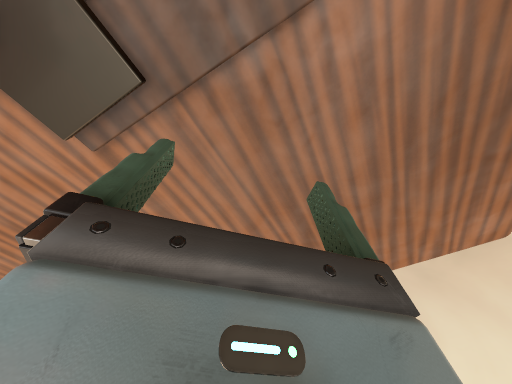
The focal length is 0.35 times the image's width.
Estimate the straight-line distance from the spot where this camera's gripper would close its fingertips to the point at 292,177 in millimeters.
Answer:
108

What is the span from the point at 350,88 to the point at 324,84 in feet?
0.087

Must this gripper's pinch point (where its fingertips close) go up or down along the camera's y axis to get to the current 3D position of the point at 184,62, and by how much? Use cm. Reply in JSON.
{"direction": "up", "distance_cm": 9.1}

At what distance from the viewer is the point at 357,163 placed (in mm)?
238

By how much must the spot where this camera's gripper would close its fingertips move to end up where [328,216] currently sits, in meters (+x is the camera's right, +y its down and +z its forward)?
(0.054, 0.031, -0.025)

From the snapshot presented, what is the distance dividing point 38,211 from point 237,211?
0.263 m

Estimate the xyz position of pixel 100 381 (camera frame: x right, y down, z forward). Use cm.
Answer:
(-2.5, 3.1, 3.1)

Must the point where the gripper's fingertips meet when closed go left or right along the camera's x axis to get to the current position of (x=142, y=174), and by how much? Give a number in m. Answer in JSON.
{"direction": "left", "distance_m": 0.050}

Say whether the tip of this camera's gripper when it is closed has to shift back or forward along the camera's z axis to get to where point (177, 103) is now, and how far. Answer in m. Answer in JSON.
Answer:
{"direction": "forward", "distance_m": 0.035}

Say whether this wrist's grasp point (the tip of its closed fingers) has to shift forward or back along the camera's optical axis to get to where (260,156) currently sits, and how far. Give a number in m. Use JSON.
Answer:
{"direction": "forward", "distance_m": 0.074}

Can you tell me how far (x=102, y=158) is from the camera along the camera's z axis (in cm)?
21.7

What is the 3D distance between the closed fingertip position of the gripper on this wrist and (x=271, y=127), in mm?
80

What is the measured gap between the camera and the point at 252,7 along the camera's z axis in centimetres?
14.0

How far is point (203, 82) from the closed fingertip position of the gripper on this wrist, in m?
0.098

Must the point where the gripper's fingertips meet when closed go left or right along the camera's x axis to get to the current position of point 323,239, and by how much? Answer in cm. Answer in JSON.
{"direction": "right", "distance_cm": 5.1}

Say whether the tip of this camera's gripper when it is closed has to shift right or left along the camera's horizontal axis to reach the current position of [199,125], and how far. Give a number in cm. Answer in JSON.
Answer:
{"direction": "left", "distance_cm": 5.2}

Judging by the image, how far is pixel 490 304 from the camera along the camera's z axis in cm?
62.5

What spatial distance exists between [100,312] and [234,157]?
0.197 meters

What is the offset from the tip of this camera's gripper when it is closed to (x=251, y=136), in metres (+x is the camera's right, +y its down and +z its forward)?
(0.002, -0.046, 0.059)

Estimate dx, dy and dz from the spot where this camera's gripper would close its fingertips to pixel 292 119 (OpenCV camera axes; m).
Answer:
(0.045, -0.061, 0.050)
